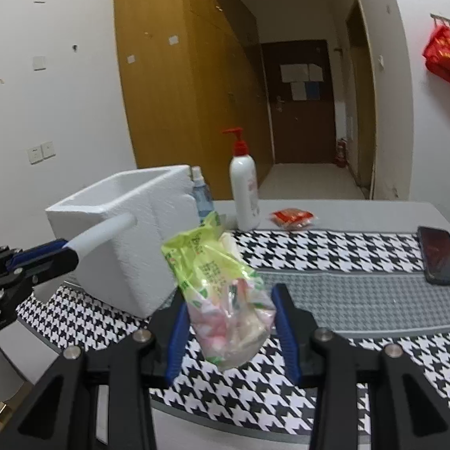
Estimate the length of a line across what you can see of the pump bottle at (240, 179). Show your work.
True size ~ 5.3 cm
Opposite edges: (230, 181), (257, 177)
Size in pixels = sqrt((257 - 230)**2 + (181 - 177)**2) = 27 px
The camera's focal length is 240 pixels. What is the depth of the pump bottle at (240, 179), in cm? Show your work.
Distance = focal length * true size / size in pixels = 240 * 5.3 / 27 = 47.1 cm
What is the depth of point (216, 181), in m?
1.75
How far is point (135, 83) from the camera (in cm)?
140.5
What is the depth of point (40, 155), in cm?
94.8
